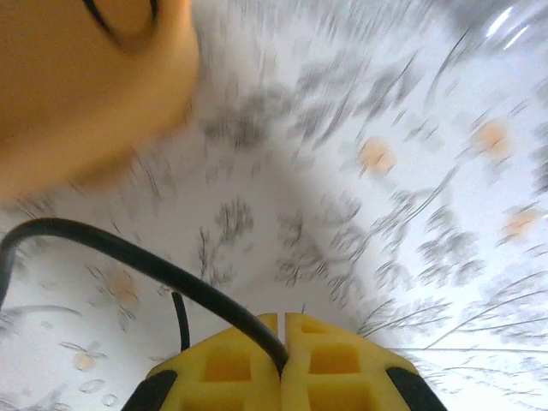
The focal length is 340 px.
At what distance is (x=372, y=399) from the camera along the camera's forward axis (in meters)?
0.057

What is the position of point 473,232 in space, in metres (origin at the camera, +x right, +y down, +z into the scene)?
(0.095, 0.013, 0.161)

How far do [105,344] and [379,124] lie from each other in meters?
0.172

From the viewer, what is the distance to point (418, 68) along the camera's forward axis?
16.2 centimetres

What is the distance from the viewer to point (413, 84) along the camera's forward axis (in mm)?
162

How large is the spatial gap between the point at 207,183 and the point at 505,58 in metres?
0.158

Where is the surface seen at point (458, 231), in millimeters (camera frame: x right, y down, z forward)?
(88, 13, 161)

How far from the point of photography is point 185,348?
0.530 feet

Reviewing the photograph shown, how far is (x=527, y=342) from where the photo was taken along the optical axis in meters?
0.160

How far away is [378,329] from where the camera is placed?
0.161 m

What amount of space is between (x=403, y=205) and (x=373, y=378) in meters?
0.115

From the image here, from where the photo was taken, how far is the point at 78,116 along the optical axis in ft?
0.519

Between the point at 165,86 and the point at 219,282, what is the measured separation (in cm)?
9.6

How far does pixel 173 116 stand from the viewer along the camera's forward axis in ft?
0.531

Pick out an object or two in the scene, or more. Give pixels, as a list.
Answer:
- thin black cable (128, 253)
